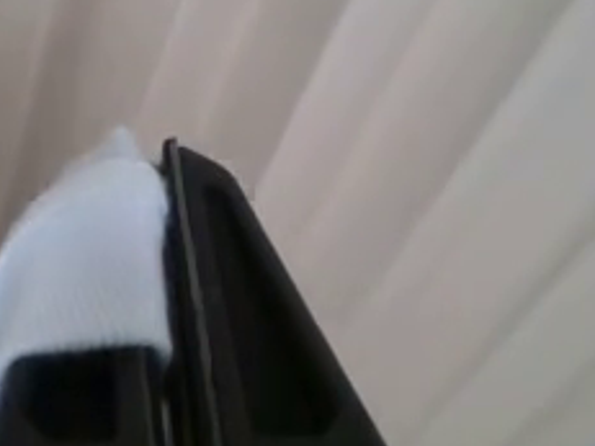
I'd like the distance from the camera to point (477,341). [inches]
Approx. 46.6 inches.
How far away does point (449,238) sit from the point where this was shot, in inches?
Approx. 41.3 inches.
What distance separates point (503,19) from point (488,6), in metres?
Approx. 0.022 metres.
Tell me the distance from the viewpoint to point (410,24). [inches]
Approx. 33.1 inches.
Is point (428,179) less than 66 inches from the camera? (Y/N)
Y.
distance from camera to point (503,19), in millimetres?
Approx. 844 millimetres.
